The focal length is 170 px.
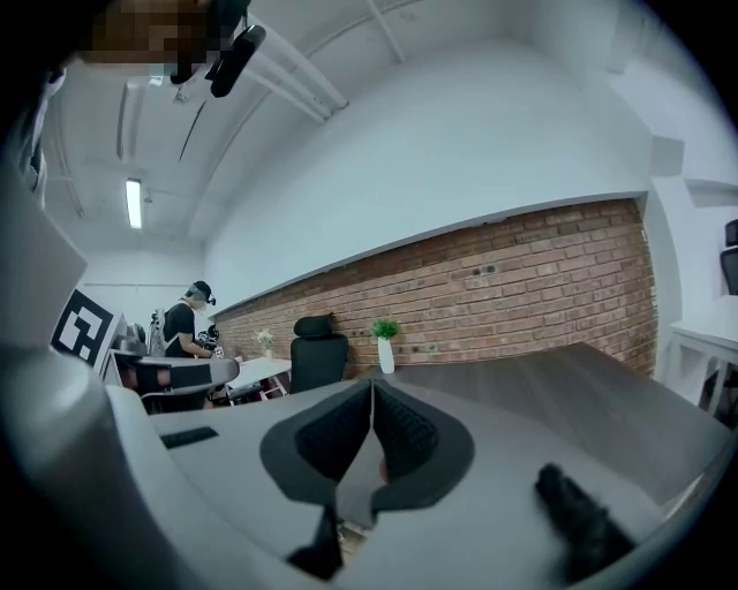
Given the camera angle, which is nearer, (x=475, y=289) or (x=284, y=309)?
(x=475, y=289)

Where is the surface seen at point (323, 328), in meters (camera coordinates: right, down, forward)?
(-0.312, 0.226, 1.112)

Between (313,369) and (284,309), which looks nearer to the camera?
(313,369)

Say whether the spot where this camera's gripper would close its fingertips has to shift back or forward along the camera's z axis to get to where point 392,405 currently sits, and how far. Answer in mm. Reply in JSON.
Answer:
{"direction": "back", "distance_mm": 21}

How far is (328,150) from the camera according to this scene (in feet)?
3.67

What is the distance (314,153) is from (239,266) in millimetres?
1568

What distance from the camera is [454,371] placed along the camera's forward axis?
2.410 feet

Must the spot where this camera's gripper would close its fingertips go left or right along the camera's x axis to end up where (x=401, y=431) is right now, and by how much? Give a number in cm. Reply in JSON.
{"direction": "right", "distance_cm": 2.3}

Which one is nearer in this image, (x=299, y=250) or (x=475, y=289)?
(x=475, y=289)

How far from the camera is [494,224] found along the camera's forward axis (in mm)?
738

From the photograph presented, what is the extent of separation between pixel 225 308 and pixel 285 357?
148.2 centimetres

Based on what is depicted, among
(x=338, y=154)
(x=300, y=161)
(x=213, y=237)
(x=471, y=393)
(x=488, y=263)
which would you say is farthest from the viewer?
(x=213, y=237)

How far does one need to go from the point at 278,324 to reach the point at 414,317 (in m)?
1.33

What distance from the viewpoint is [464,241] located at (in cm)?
81.7

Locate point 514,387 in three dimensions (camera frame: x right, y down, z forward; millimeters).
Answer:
(500, 323, 458)

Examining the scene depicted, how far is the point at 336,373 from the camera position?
3.255 feet

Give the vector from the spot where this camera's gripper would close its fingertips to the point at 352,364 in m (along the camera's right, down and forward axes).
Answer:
(-0.122, 0.435, 1.053)

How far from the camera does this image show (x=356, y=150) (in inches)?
38.68

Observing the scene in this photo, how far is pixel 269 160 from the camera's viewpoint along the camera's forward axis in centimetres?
158.8

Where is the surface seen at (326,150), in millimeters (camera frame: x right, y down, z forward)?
(-347, -1146, 1124)

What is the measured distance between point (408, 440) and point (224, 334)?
12.109 ft

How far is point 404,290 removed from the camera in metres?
0.98

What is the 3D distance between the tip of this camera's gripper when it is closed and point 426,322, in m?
0.87

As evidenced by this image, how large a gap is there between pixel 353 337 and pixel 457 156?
1221 millimetres

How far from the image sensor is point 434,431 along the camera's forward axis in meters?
0.06

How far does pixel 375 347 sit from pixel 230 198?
3284 millimetres

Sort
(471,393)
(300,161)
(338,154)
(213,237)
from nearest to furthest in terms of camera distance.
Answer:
(471,393) → (338,154) → (300,161) → (213,237)
